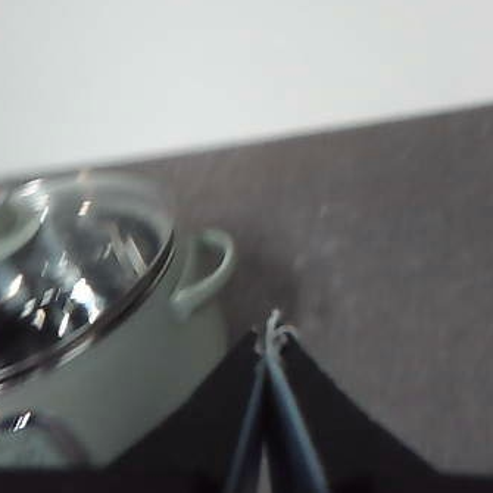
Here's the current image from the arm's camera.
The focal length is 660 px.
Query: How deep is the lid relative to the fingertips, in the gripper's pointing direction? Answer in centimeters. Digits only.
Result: 35.4
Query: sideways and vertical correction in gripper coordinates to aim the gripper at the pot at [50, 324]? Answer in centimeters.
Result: left 17.2, down 19.2
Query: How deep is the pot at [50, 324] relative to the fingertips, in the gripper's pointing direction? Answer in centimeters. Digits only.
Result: 34.4
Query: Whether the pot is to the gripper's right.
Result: No.
